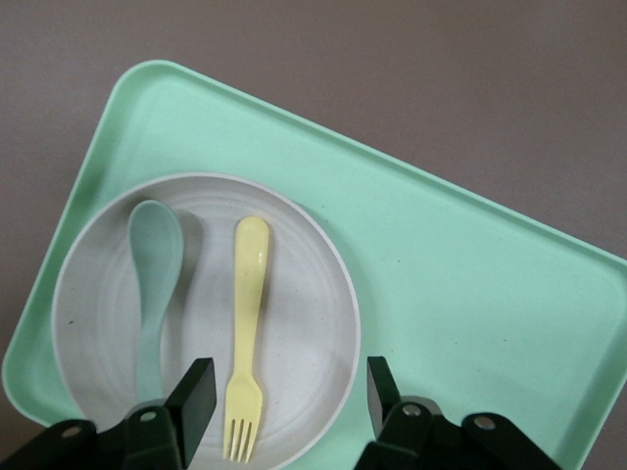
distance left right from fingers to the fork at [245, 397], in metres? Just the number. Positive means right. -0.036
Do you know how far the fingertips are from the tray at [493, 312], in metres? Just the number. 0.153
Tell me which way, left or right, the TCP should go for the spoon at [155, 232]. left
For the spoon at [155, 232], give the up-or-down offset from the gripper's boresight in the wrist image. I need it in metres. Just the number. Count down as positive. -0.053
What vertical offset, in the gripper frame, lies between the fork at [245, 397] and the gripper's approach axis, in metres? Just the number. Count down as positive. 0.058
